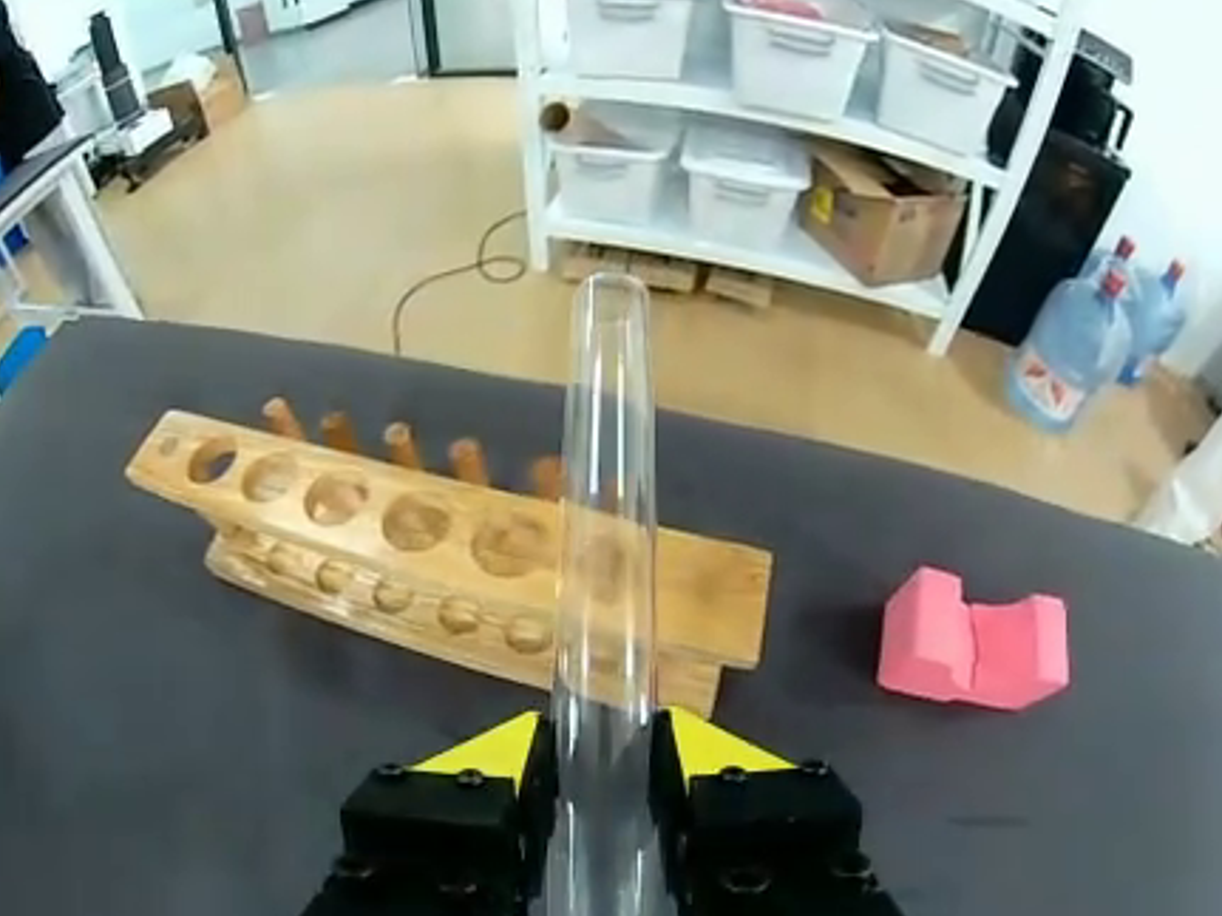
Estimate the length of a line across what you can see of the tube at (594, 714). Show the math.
True size ≈ 2.0 cm
Edge pixels: (551, 714), (650, 714)
Apparent size = 650 − 551 = 99 px
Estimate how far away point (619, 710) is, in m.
0.112
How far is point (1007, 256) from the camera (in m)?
1.294
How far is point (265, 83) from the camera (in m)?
2.833
